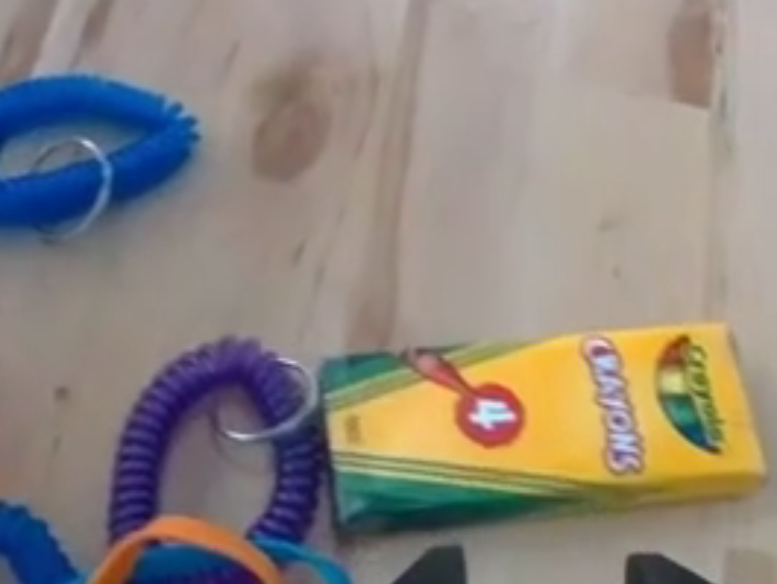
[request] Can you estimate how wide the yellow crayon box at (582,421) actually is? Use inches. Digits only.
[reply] 1.6
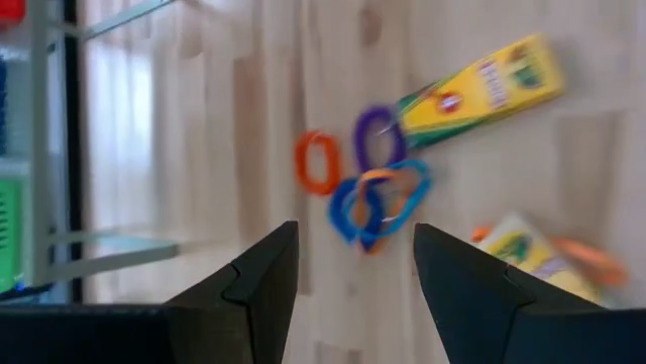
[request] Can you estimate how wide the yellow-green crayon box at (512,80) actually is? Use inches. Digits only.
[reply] 1.5
